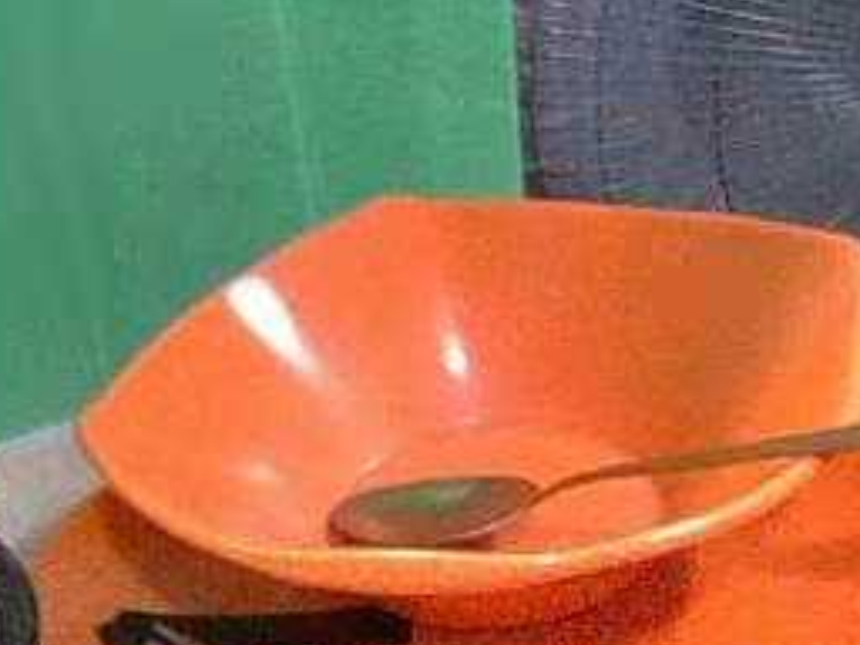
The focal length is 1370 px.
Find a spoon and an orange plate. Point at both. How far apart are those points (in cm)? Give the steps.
Spoon: at (445, 512), depth: about 33.9 cm
Orange plate: at (431, 337), depth: about 37.2 cm
Offset across the image: about 4.7 cm
Depth offset = 37.2 - 33.9 = 3.3 cm
Distance = sqrt(offset across the image^2 + depth offset^2) = sqrt(4.7^2 + 3.3^2) = 5.7 cm
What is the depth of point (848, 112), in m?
0.591
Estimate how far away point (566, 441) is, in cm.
36.0
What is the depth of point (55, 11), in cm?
39.2
